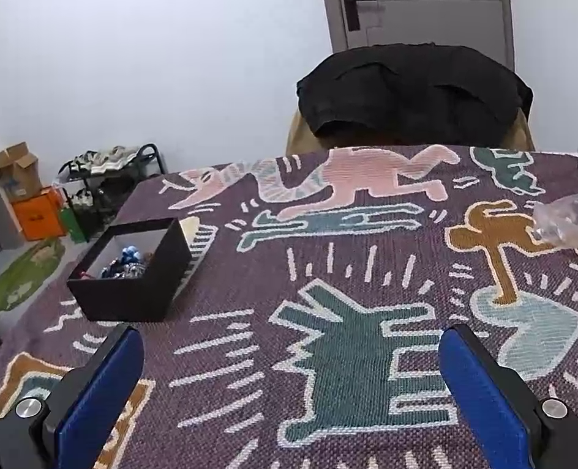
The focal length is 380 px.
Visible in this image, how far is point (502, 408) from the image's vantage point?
70 mm

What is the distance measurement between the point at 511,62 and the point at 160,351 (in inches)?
74.81

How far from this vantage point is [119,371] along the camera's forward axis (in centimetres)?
9.5

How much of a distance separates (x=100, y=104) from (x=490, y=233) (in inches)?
83.18

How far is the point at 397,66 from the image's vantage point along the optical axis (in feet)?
2.328

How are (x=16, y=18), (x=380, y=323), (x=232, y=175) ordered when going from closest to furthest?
(x=380, y=323)
(x=232, y=175)
(x=16, y=18)

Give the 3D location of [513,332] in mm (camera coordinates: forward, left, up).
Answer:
(273, -190, -84)

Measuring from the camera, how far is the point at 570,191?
42.6cm

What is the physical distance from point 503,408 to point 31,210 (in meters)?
2.877

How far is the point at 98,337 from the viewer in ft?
1.183

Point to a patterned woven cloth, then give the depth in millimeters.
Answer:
(345,244), 431 millimeters

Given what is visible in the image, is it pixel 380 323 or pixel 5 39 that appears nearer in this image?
pixel 380 323

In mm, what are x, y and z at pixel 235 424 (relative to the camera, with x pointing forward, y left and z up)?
(255, 40, -143)

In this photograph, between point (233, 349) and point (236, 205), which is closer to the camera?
point (233, 349)

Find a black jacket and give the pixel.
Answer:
[411,97]

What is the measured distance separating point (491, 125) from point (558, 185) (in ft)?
0.724

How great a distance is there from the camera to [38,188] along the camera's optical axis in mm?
2218

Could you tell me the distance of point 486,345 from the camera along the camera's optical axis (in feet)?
0.890

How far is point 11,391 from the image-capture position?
28.9 centimetres
